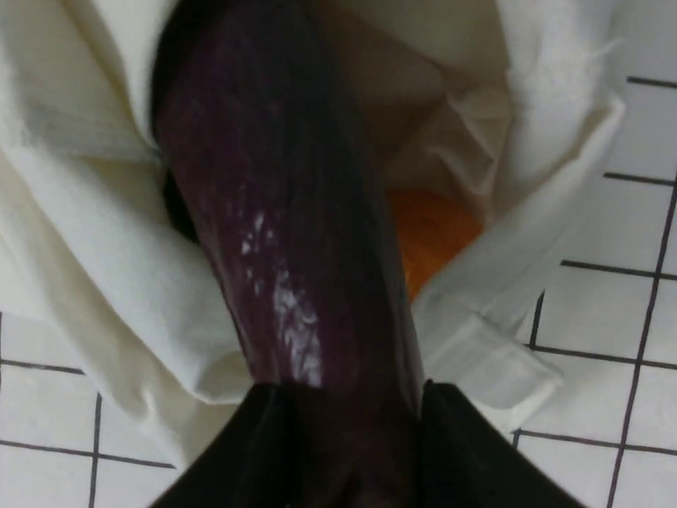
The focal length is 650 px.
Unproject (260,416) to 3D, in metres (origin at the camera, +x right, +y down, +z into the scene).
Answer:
(-0.011, 0.022, 0.088)

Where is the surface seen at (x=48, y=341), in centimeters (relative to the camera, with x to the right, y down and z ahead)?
(-12.7, 3.8, 28.0)

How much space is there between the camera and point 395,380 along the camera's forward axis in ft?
0.31

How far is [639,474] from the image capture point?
0.31 metres

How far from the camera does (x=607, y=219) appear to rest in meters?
0.29

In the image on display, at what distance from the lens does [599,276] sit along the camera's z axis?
291mm

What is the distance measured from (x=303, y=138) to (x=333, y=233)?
0.01 metres

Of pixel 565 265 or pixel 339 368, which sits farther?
pixel 565 265

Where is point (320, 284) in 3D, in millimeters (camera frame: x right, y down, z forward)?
(-3, 4, 94)

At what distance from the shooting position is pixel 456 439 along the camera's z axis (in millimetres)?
83

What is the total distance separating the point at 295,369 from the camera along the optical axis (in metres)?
0.10

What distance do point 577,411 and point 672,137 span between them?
12.8 centimetres

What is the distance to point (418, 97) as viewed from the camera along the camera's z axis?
260mm

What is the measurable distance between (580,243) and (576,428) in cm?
8.7

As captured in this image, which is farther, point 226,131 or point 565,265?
point 565,265

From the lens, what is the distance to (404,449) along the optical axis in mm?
95

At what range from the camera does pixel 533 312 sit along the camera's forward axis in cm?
29.0

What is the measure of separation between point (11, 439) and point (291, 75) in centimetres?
26.0

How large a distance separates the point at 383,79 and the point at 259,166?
173mm

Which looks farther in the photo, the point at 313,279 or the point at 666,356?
the point at 666,356
